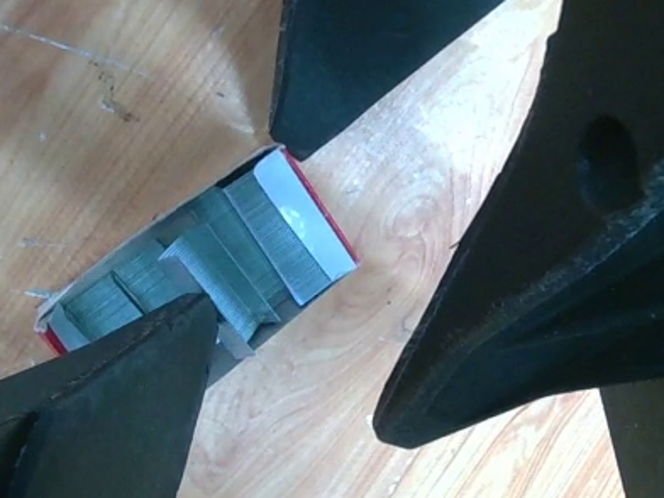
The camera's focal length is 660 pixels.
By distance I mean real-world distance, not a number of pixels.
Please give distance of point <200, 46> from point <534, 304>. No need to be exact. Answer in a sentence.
The segment joining point <200, 46> and point <534, 304> has a length of 113 millimetres.

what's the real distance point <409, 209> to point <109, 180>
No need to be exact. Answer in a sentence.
Between point <409, 209> and point <109, 180>, the distance is 79 millimetres.

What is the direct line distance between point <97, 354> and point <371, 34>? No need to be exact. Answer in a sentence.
The direct distance between point <97, 354> and point <371, 34> works out to 87 millimetres.

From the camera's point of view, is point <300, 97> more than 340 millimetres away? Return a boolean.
False

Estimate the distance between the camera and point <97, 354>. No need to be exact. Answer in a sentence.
Along the camera's viewing axis, point <97, 354> is 109 millimetres out.

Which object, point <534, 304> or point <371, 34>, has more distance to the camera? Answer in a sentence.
In terms of distance to the camera, between point <534, 304> and point <371, 34> the larger belongs to point <371, 34>.

